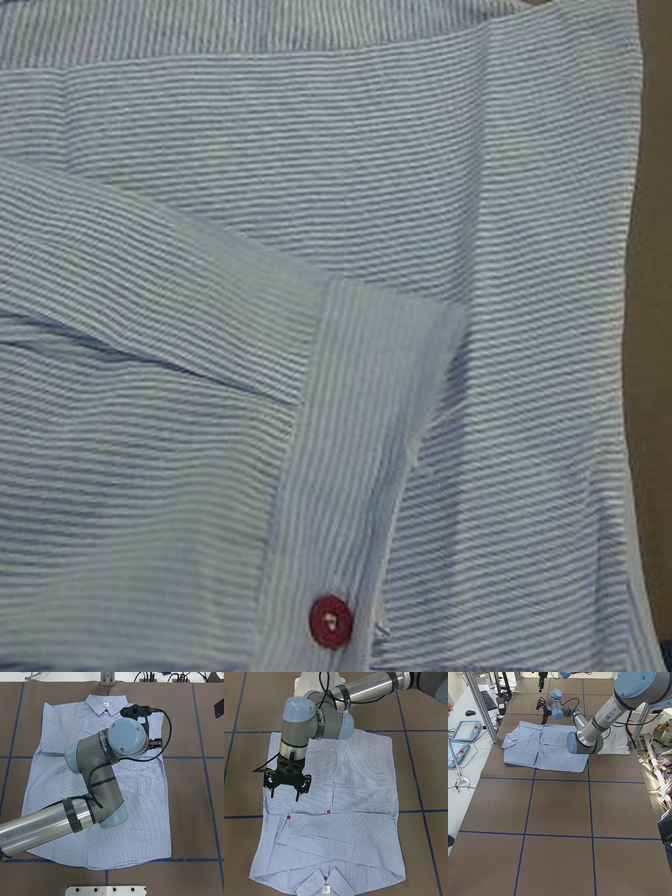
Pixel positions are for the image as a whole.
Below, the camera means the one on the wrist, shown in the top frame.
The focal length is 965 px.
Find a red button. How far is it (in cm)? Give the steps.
Location: (330, 621)
Edges: (330, 594), (330, 649)
Span in the image = 649 − 594 = 55 px
Physical span ≈ 1.3 cm
Distance from the camera = focal length × physical span ÷ span in the image = 965 × 1.3 ÷ 55 = 22.8 cm
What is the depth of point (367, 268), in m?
0.31
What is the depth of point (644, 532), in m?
0.30
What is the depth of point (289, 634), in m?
0.24
